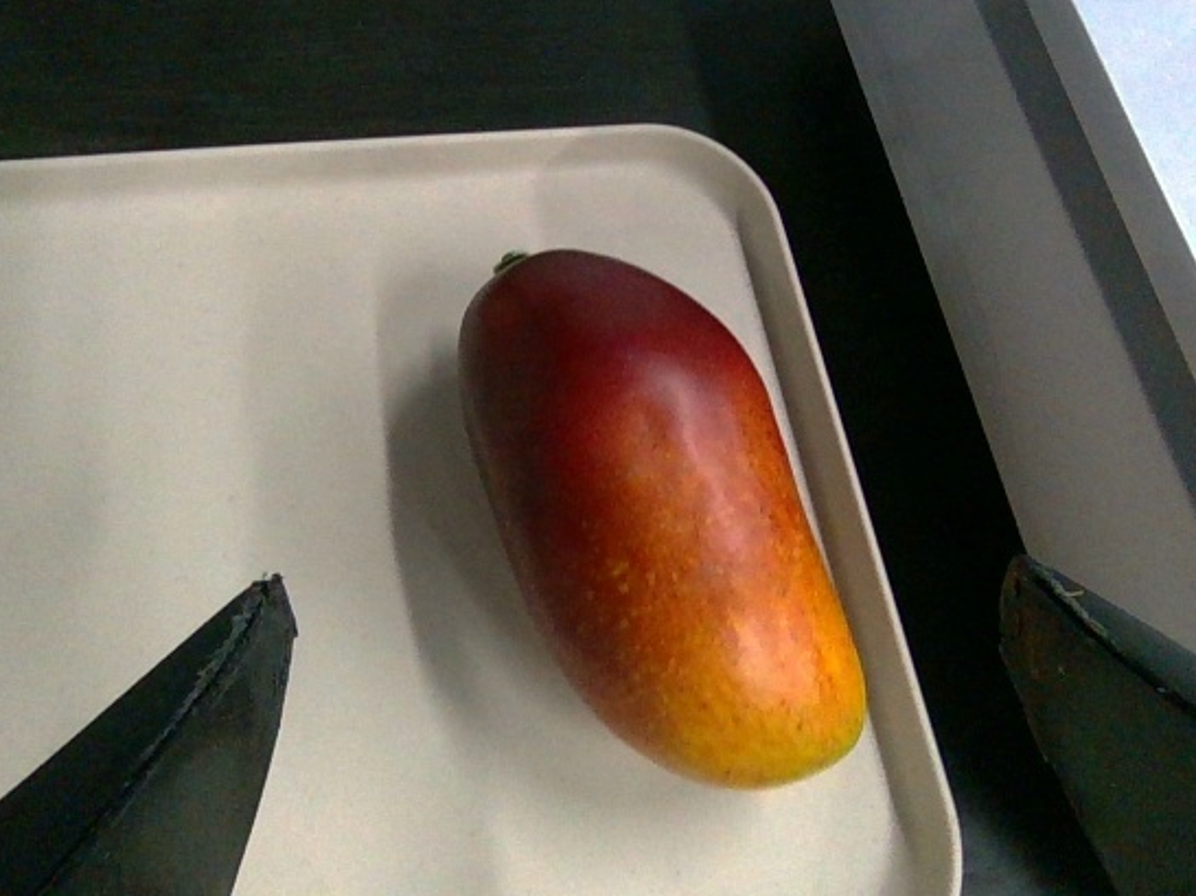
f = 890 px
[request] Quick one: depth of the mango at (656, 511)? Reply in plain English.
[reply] Maybe 151mm.
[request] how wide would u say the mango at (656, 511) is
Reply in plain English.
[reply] The mango at (656, 511): about 55mm.
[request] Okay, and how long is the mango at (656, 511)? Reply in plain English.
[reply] It comes to about 109mm.
